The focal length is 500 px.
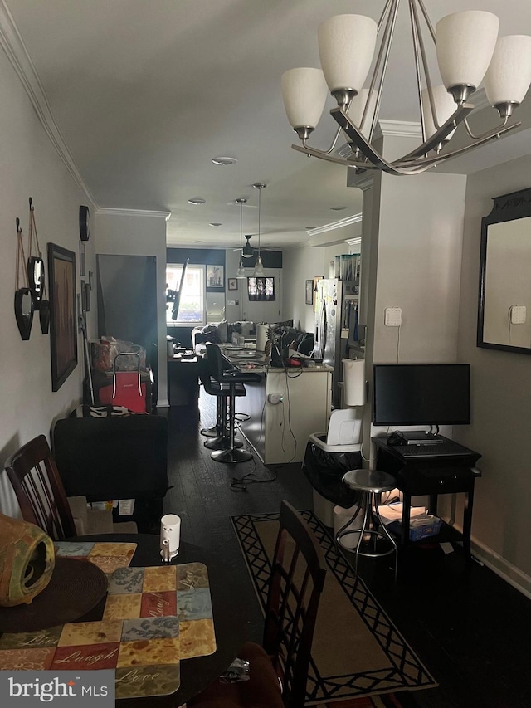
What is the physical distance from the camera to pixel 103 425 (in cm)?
294

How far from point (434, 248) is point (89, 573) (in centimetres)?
258

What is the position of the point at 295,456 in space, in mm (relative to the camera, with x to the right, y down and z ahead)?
(283, 960, 4695)

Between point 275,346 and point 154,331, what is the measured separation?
2.38 metres

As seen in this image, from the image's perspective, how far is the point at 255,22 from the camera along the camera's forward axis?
73.8 inches

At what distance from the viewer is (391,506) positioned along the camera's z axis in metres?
3.49

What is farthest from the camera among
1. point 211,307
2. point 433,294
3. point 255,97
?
point 211,307

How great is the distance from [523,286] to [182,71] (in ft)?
6.52

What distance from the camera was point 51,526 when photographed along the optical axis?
7.06 ft

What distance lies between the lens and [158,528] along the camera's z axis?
3.07 metres

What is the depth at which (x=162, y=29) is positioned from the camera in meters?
1.94

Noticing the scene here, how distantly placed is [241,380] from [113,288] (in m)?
2.61

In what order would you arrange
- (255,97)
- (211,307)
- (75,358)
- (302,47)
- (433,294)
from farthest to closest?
(211,307), (75,358), (433,294), (255,97), (302,47)

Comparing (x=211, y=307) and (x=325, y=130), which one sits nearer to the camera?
(x=325, y=130)

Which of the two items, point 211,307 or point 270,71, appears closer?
point 270,71

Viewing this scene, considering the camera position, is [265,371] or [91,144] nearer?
[91,144]

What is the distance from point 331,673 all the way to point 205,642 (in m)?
1.11

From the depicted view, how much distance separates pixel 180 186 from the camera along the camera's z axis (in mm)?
4801

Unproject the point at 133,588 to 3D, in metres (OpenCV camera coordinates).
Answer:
(-0.39, 0.69, 1.47)

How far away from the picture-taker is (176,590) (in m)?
1.48

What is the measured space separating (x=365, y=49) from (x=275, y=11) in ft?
2.72

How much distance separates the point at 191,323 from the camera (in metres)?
11.3

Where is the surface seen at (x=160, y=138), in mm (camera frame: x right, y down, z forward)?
(-683, -1405, 3275)
